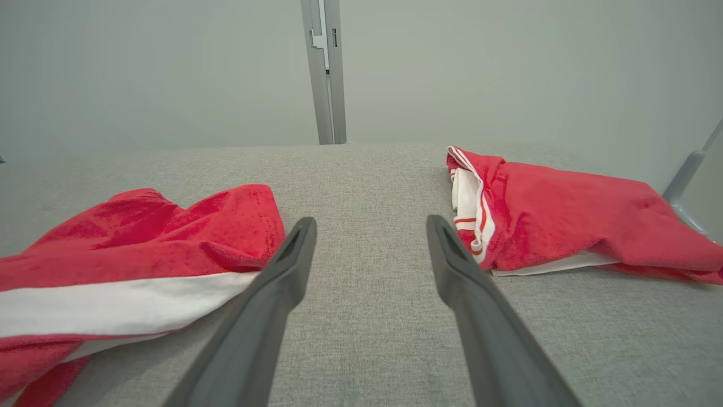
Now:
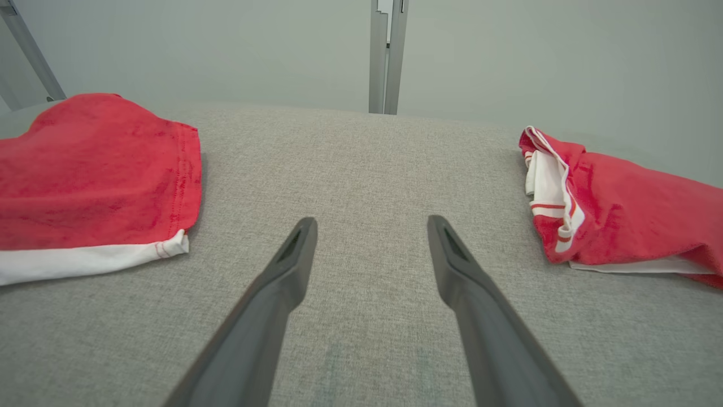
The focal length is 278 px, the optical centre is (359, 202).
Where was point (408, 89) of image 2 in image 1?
[353, 115]
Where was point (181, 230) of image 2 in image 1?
hidden
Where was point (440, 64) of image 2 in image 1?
[379, 88]
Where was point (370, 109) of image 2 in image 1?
[320, 139]
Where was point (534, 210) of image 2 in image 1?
[457, 225]
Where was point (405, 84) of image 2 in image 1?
[350, 110]
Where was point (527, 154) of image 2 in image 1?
[452, 171]
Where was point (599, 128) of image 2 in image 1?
[531, 130]
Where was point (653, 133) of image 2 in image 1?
[579, 128]
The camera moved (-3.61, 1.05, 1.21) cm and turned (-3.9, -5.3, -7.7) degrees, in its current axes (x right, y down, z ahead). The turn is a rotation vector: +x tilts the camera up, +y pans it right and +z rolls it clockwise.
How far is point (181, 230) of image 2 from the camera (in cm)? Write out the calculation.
Match in image 1: hidden, so can't triangulate
Depth ≈ 19.5 cm
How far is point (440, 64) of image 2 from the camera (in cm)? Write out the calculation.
Match in image 1: (379, 88)
Lens distortion: small
With the camera's turn undone = (379, 88) rotated by (3.9, 5.3, 7.7) degrees = (423, 69)
Parallax in x = 423 − 440 = -17 px
Pixels from centre = 423 − 359 = 64 px
Depth = (focal length × move right − pixels from centre × move ahead) / parallax = (278 × (-3.61) − 64 × 1.21) / (-17) = (-1003.58 − 77.44) / (-17) = -1081.02 / (-17) = 63.6 cm
